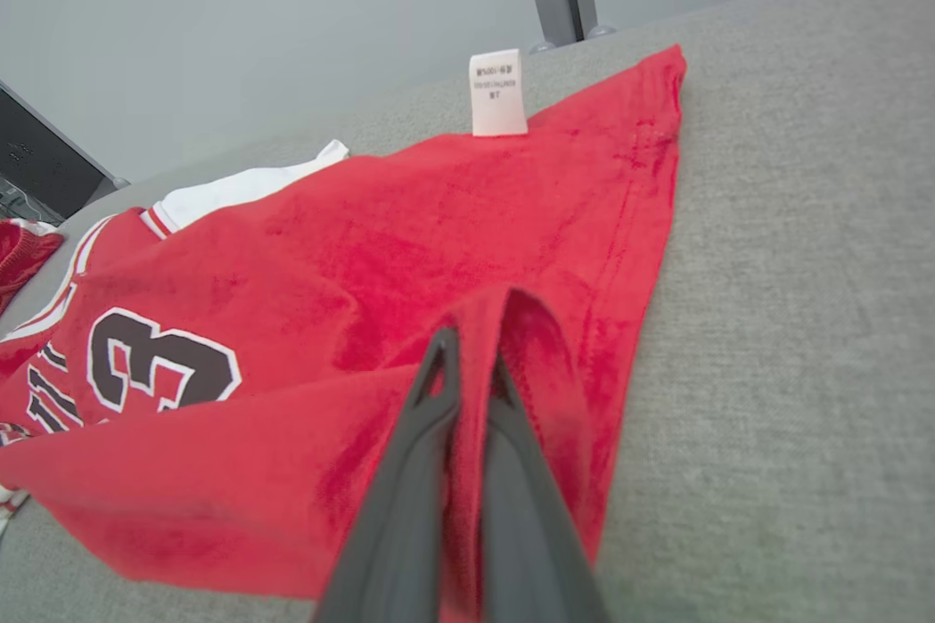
Give three numbers, x, y, z, in mm: the position of the label relative to the camera, with axes x right, y up, z forward.

(11, 96, 167)

